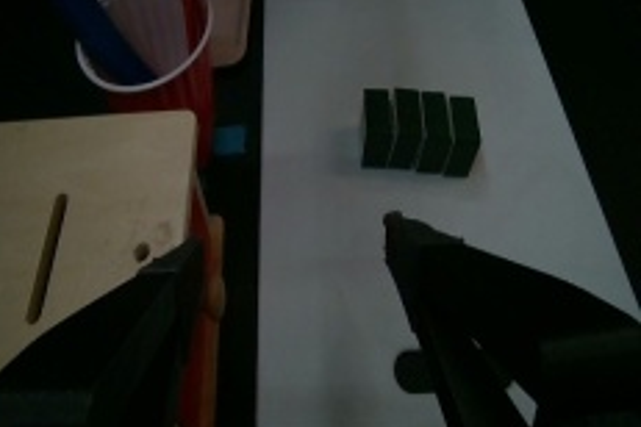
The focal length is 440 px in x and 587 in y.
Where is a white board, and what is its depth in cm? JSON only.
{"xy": [334, 325], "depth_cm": 30.2}
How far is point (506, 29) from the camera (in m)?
0.416
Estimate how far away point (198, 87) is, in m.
0.313
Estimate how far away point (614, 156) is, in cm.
35.0
